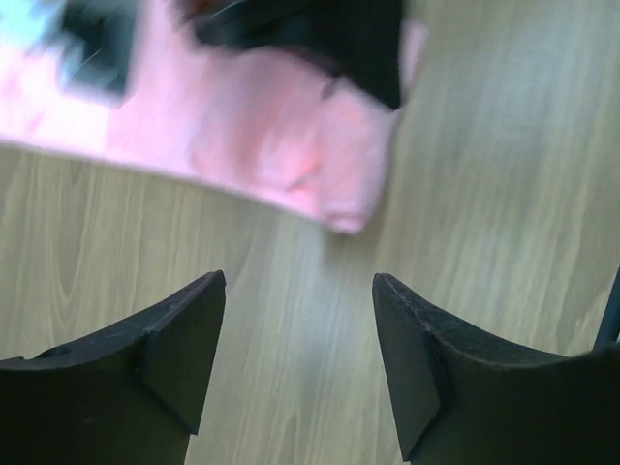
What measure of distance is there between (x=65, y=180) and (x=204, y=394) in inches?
10.48

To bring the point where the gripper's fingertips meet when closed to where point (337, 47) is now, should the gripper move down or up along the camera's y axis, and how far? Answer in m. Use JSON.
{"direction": "up", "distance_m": 0.111}

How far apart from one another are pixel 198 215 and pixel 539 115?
23.8 cm

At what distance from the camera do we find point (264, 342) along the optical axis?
0.927ft

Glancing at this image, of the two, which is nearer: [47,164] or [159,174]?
[159,174]

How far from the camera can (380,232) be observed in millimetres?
256

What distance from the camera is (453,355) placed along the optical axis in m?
0.070

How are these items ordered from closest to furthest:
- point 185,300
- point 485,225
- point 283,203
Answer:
point 185,300 < point 485,225 < point 283,203

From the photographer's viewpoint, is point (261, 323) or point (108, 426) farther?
point (261, 323)

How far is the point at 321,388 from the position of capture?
0.905 ft

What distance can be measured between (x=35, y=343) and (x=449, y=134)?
0.380 metres

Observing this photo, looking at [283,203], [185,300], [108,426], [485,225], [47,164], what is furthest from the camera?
[47,164]

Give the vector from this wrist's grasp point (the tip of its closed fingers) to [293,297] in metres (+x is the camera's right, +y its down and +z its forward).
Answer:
(-0.008, 0.027, 0.125)

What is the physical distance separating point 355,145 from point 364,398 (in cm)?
17.6

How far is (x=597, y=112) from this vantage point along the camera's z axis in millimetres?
220

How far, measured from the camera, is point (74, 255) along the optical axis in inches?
12.33

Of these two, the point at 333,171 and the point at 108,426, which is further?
the point at 333,171

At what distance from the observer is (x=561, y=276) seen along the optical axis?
0.764ft

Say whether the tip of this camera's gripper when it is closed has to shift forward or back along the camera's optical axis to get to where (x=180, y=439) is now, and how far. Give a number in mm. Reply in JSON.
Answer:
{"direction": "back", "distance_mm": 47}

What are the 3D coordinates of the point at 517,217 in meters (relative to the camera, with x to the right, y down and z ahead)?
(0.128, -0.013, 0.235)

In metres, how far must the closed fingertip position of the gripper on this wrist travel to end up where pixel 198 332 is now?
0.045

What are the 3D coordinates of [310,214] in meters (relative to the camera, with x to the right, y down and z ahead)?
(-0.002, -0.016, 0.262)

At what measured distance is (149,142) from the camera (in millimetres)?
285

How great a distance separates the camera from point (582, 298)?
231 millimetres

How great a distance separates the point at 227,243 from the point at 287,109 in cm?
10.5

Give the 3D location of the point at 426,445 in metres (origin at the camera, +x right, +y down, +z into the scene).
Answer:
(0.026, 0.047, 0.085)

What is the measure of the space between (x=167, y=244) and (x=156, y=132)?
0.085 m
